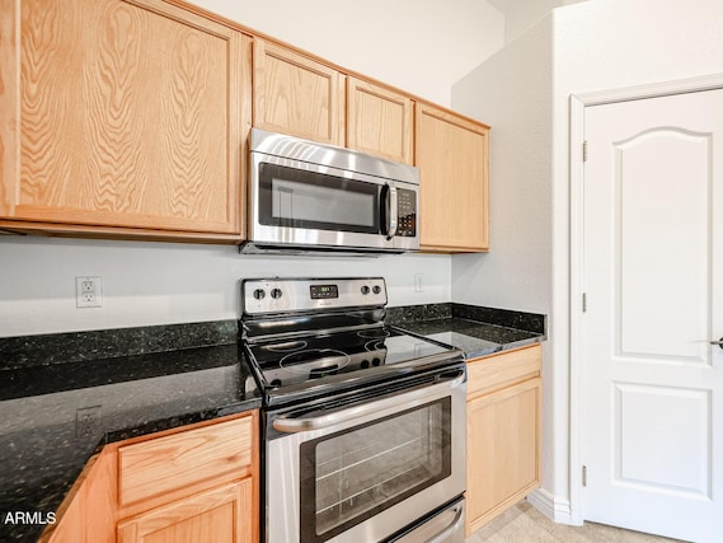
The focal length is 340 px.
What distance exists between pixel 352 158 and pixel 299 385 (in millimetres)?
987

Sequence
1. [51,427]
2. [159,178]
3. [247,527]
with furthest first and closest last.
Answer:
1. [159,178]
2. [247,527]
3. [51,427]

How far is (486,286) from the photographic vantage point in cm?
217

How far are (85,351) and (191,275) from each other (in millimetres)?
462

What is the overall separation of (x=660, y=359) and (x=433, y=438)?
1.22 metres

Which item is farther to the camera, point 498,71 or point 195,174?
point 498,71

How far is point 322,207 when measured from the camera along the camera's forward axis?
1446 mm

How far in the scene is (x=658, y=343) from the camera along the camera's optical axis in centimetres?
162

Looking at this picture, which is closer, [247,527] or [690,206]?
[247,527]

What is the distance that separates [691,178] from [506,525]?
196 cm

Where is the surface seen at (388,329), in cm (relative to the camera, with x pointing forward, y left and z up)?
(192, -16, -33)

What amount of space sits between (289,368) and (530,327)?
1.40 metres

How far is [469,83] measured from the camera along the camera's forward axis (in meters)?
2.29

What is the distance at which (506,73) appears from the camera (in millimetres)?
2037

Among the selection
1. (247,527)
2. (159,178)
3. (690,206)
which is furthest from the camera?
(690,206)

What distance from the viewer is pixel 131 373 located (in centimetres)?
118

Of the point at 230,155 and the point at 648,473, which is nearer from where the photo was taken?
the point at 230,155

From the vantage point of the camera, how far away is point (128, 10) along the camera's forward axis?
1.12 metres

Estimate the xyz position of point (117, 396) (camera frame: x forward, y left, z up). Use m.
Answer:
(0.98, 0.69, -0.36)

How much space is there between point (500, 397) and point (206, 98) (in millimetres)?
1816

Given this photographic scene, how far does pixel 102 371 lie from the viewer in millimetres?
1194

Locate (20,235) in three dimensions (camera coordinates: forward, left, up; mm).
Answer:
(1227, 1201, 126)

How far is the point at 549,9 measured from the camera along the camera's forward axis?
95.6 inches
